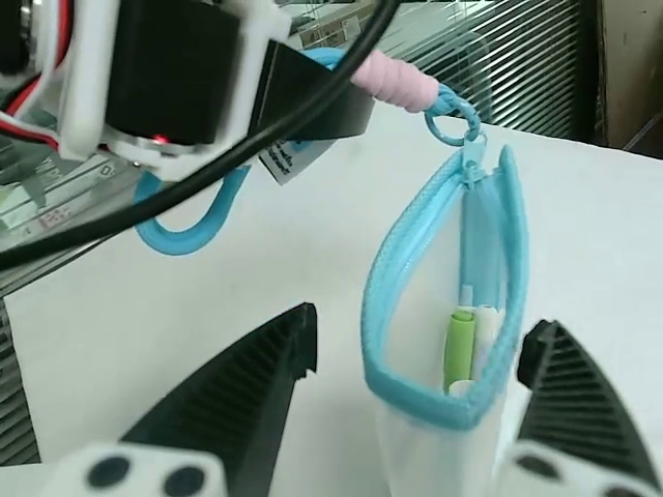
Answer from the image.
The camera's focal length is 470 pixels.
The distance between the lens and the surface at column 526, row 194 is 47.7cm.
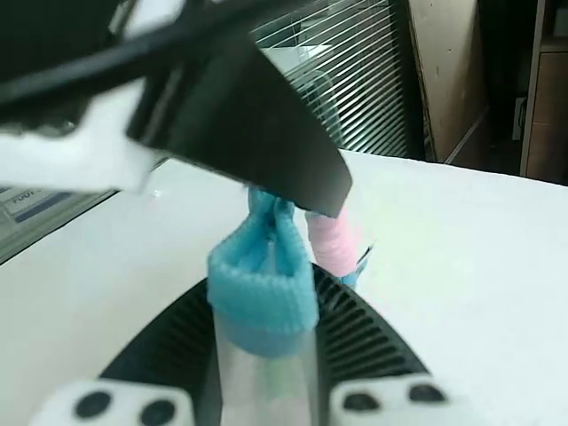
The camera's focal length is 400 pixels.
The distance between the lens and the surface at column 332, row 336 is 9.7cm.
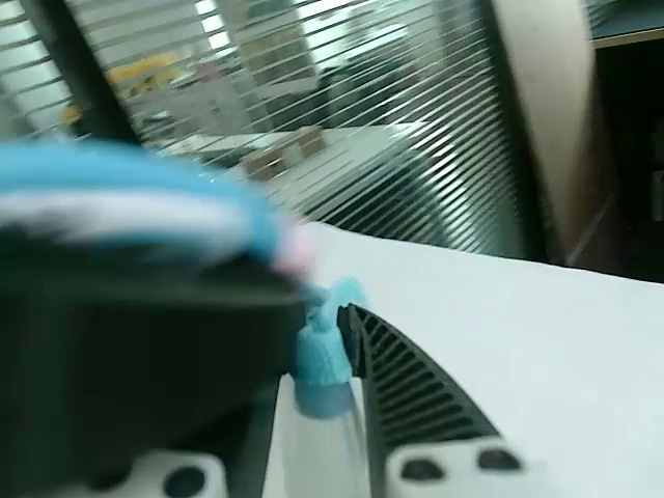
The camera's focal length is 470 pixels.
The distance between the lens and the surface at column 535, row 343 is 29.3cm.
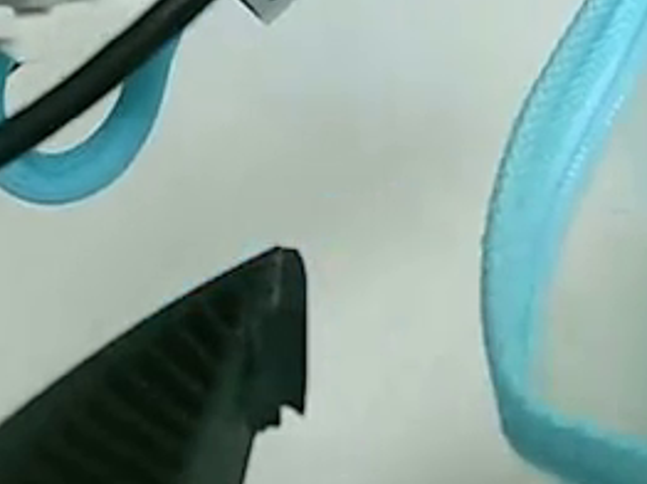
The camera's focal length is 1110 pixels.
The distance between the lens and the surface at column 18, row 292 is 53.4cm.
